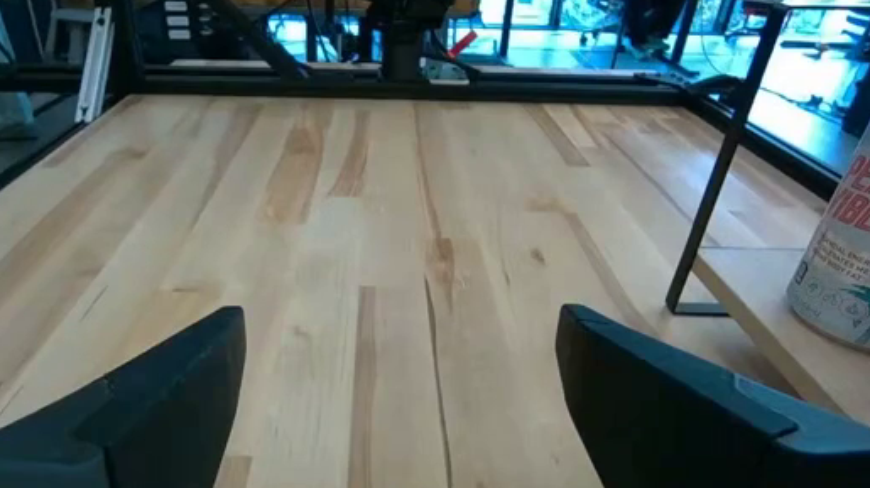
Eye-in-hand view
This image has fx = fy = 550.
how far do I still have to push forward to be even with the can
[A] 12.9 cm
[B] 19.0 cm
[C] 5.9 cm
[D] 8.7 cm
A
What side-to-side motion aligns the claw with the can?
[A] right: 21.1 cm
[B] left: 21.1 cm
A
